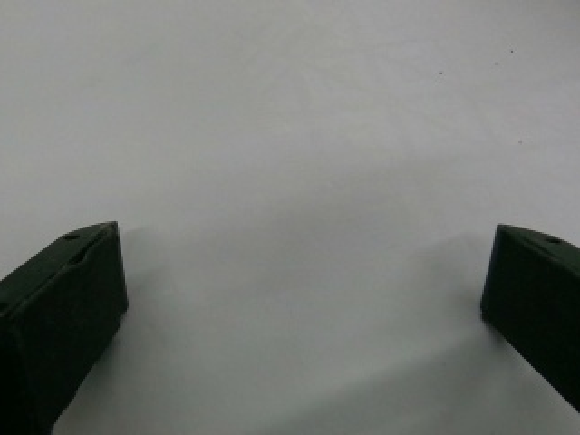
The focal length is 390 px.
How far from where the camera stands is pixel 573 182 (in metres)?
0.180

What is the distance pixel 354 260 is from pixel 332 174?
1.47 inches

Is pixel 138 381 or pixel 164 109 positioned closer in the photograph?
pixel 138 381

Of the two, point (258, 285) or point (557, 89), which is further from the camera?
point (557, 89)

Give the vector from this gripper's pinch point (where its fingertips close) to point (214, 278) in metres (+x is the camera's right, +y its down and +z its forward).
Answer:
(-0.028, 0.014, 0.018)

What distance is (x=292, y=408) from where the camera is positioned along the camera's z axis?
11.7 cm

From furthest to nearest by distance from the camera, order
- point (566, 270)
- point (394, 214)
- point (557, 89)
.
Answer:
point (557, 89) → point (394, 214) → point (566, 270)

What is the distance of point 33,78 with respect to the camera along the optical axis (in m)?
0.156

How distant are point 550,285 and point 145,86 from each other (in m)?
0.156

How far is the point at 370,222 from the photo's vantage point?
0.151 meters

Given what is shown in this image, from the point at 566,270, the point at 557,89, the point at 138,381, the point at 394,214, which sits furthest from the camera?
the point at 557,89

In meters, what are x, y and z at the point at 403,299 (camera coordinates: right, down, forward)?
(0.039, 0.028, 0.138)

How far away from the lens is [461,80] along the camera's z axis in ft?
0.677

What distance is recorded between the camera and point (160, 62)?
0.569 feet

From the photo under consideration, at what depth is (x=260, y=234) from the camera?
0.457 feet

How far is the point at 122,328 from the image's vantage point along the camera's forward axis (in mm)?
108

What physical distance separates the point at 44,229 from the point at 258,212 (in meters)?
0.075

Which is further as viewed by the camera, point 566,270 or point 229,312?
point 229,312

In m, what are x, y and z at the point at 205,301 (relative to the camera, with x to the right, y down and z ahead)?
(-0.028, 0.028, 0.127)

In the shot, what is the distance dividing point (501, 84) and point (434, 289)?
13.1 centimetres

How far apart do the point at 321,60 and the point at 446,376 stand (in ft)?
0.496

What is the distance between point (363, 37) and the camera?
215 mm

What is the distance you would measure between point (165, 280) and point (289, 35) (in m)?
0.145

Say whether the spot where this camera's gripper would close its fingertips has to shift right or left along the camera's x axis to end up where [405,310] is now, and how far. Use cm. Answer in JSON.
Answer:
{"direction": "right", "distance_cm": 3.6}

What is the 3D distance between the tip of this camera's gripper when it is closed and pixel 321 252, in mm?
30

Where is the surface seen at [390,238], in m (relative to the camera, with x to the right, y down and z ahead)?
(0.037, 0.008, 0.149)

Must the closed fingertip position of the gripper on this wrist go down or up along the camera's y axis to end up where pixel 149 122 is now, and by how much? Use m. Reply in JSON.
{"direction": "up", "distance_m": 0.045}
